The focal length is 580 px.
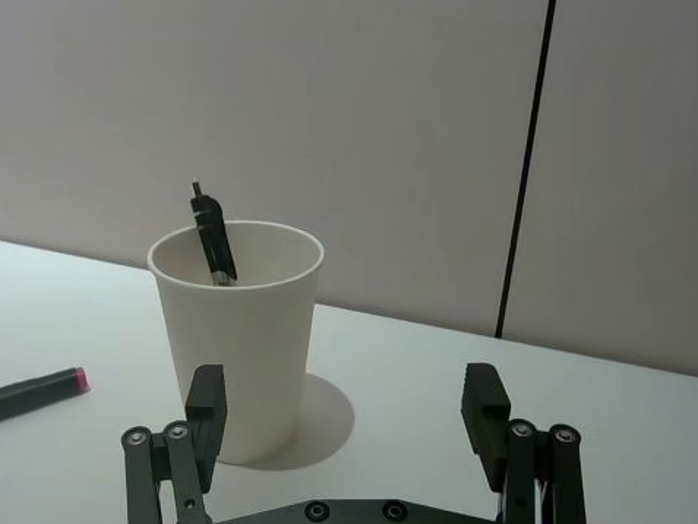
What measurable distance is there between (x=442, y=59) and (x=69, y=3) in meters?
0.304

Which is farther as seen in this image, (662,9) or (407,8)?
(407,8)

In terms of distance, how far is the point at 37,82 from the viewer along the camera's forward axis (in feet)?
1.595

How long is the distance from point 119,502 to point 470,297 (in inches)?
11.16

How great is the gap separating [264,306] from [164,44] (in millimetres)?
282

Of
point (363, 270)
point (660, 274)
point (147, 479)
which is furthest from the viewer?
point (363, 270)

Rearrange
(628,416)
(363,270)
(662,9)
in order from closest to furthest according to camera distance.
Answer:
(662,9) < (628,416) < (363,270)

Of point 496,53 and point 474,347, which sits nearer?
point 496,53

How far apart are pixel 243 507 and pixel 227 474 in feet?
0.080

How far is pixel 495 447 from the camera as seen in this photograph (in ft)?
0.496

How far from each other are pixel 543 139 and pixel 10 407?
1.231ft

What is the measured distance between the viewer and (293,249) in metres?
0.316

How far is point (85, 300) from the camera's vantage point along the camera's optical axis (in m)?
0.466

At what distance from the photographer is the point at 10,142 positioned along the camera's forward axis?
0.521 meters

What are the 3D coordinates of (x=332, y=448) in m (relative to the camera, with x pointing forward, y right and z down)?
(0.324, -0.009, 0.105)

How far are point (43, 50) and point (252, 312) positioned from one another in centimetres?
36.7

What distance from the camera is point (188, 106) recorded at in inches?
17.83

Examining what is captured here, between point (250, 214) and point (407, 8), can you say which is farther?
point (250, 214)

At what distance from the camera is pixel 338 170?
0.439 meters

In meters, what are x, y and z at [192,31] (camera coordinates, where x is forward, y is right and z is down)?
(0.427, -0.119, -0.175)

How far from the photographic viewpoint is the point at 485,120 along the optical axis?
394mm

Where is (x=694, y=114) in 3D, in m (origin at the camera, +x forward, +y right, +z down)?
(0.358, 0.208, -0.089)

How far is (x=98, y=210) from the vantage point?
20.53 inches
